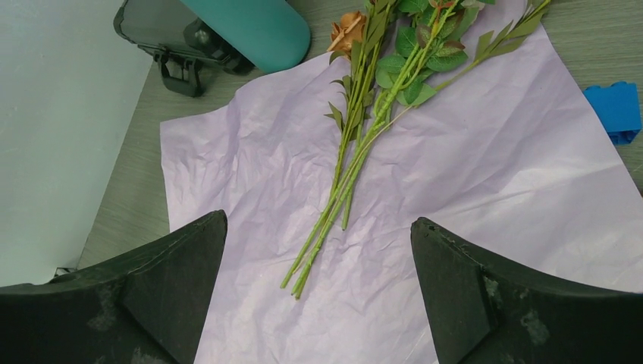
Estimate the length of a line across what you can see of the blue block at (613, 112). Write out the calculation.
Actual span ~ 4.8 cm
Opposite edges: (609, 86), (619, 144)
Span in pixels = sqrt((619 - 609)**2 + (144 - 86)**2) = 59 px
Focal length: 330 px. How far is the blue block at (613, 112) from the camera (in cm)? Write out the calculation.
Depth = focal length * actual span / span in pixels = 330 * 4.8 / 59 = 26.8 cm
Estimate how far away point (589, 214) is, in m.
0.241
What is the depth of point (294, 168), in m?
0.433
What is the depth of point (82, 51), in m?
0.694
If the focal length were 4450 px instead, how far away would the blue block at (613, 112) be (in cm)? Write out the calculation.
Depth = focal length * actual span / span in pixels = 4450 * 4.8 / 59 = 362.0 cm
